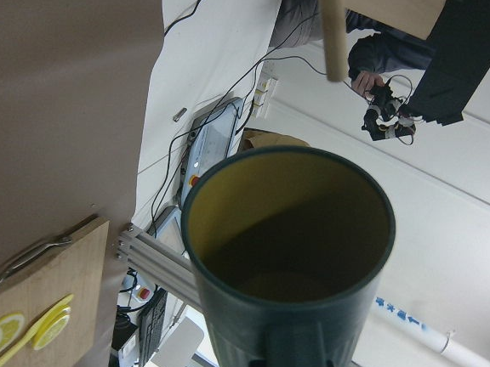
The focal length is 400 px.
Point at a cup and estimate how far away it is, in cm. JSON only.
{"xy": [298, 295], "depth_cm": 20.4}
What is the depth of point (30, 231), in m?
0.450
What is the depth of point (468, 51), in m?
0.881
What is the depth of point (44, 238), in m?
0.480
